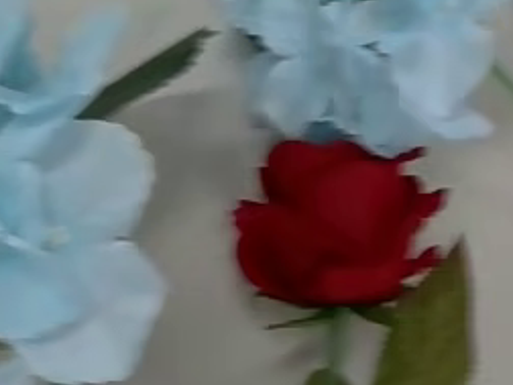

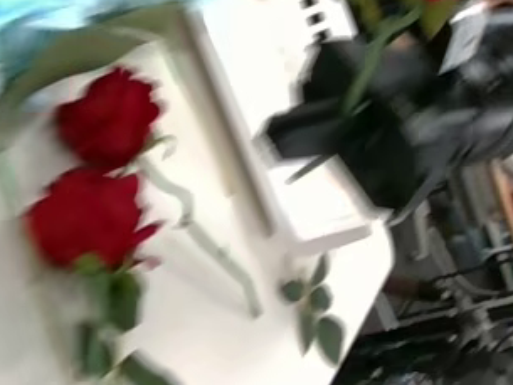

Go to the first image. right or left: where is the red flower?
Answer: right
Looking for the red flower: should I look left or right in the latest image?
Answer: left
